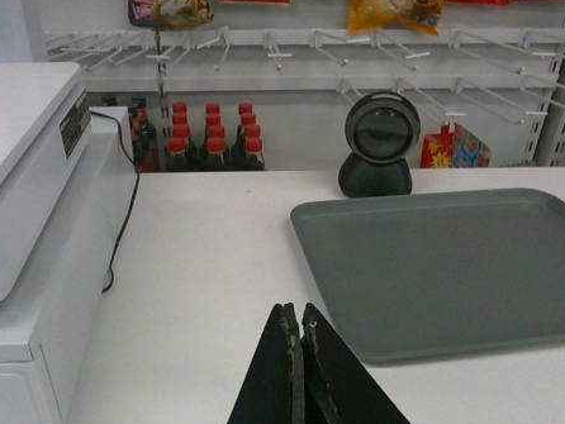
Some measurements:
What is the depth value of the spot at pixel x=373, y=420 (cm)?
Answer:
7.1cm
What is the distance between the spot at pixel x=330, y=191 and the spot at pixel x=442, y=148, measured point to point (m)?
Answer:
0.560m
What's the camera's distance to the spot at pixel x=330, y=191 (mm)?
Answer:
703mm
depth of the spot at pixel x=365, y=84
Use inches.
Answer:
45.0in
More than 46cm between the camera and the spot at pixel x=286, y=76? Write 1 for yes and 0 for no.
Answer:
1
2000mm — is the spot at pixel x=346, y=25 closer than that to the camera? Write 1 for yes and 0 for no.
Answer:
1
